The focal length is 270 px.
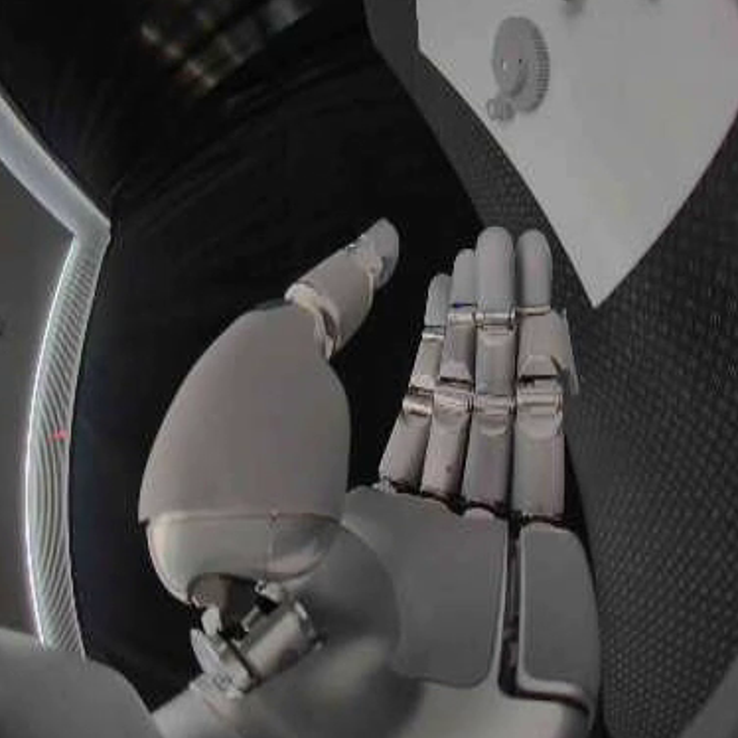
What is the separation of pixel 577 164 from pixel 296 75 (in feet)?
4.967

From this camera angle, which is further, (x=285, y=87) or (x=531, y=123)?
(x=285, y=87)

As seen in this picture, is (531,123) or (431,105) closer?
(531,123)

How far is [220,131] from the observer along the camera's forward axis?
111.6 centimetres

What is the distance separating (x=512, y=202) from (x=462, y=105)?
0.118 meters

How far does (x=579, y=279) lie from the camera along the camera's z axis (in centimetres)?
17.7

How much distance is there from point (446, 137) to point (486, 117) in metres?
0.122

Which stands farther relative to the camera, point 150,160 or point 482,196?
point 150,160

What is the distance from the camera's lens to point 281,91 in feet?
3.480

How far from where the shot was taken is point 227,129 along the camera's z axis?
1.120 m

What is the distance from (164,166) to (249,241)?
0.998 meters

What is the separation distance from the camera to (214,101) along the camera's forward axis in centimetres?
101.6

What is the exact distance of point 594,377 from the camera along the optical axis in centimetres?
18.7

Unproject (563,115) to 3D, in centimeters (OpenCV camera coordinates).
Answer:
(13.9, -13.8, 12.4)

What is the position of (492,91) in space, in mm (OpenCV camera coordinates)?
(121, -209, 185)

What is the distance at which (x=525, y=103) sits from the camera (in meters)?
0.143

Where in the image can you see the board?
(579, 81)

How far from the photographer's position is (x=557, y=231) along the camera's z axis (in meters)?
0.181
